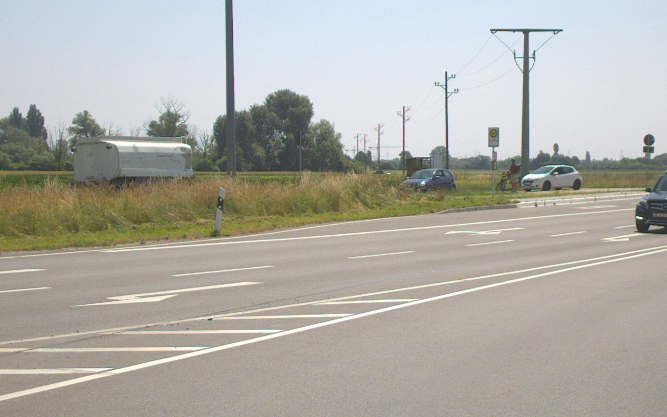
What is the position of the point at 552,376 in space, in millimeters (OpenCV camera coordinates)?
(1753, 1335, 12940)

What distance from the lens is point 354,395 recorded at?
11.4m

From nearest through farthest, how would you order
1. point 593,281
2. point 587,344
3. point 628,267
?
point 587,344, point 593,281, point 628,267

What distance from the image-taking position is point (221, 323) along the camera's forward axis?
16.4 meters

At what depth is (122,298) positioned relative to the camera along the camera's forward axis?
62.1 feet

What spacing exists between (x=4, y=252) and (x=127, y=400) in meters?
16.8

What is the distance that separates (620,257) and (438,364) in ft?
59.3

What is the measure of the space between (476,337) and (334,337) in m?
1.43

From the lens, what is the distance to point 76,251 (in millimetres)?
27418

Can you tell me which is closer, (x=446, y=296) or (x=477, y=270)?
(x=446, y=296)

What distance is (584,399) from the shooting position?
38.2ft

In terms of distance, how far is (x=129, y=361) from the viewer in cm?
1297

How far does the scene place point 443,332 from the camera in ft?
52.7

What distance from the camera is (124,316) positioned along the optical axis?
16.5 meters

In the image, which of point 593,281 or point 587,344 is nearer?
point 587,344

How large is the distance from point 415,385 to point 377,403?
870mm

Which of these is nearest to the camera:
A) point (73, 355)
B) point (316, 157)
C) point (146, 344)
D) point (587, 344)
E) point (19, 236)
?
point (73, 355)

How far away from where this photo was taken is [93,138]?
65415mm

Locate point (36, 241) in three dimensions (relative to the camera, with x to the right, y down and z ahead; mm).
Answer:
(-5455, 605, 29738)

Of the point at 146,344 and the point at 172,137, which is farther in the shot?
the point at 172,137

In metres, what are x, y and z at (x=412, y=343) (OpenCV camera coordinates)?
(0.73, 1.24, 15.01)

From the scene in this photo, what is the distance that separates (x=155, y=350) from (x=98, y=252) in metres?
14.1

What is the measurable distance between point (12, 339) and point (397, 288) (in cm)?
814
